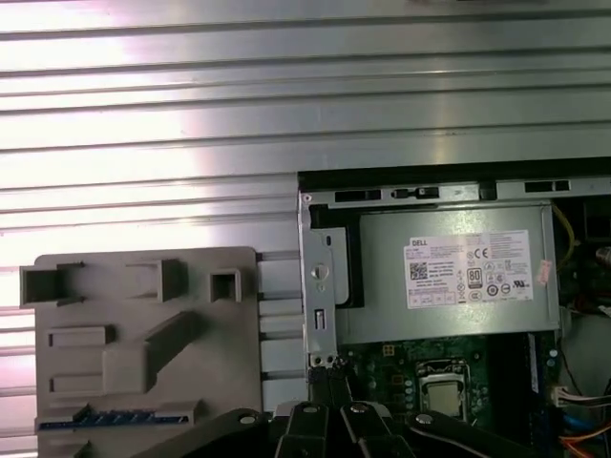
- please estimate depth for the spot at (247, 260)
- About 14.7in.
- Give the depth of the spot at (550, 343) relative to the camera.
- About 14.4in.
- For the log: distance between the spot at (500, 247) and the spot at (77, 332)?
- About 14.5in.
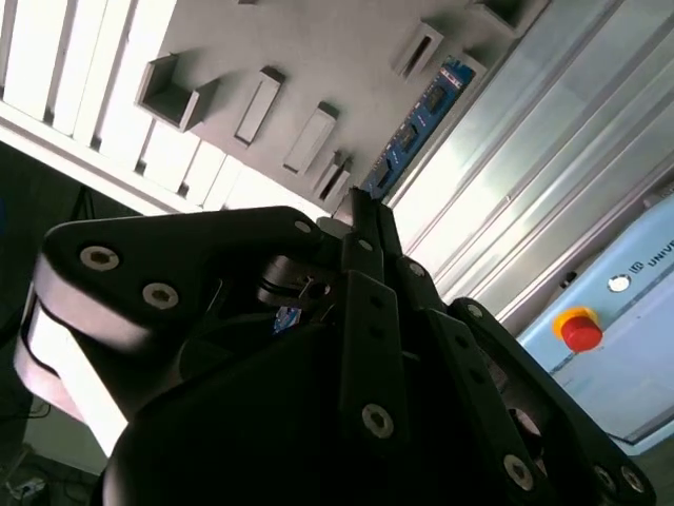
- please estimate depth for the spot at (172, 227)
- About 3.6in.
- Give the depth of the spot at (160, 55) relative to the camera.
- About 11.9in.
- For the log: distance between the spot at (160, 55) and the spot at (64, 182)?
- About 46.3in.
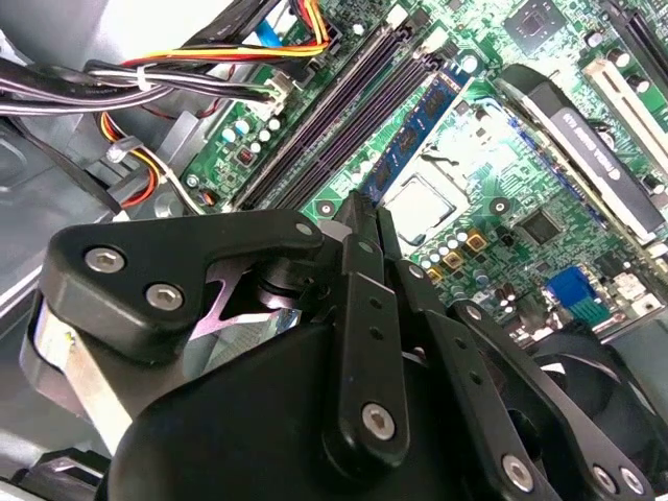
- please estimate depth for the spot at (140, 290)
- About 2.9in.
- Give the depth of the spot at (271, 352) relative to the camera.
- About 3.1in.
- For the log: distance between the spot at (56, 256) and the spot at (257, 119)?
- About 7.0in.
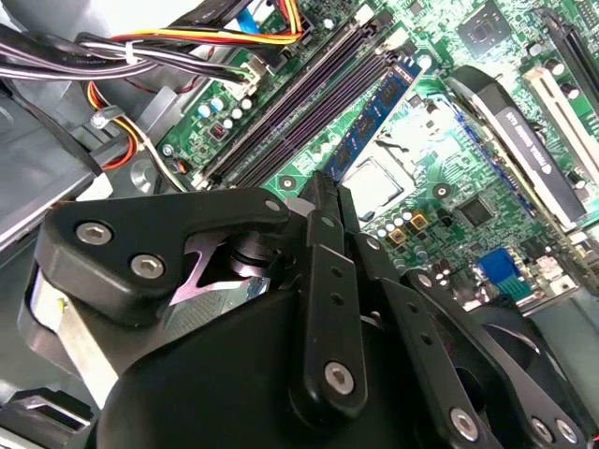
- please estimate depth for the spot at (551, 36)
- About 7.7in.
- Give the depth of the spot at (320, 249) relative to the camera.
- About 4.0in.
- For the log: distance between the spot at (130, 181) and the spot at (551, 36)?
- About 11.3in.
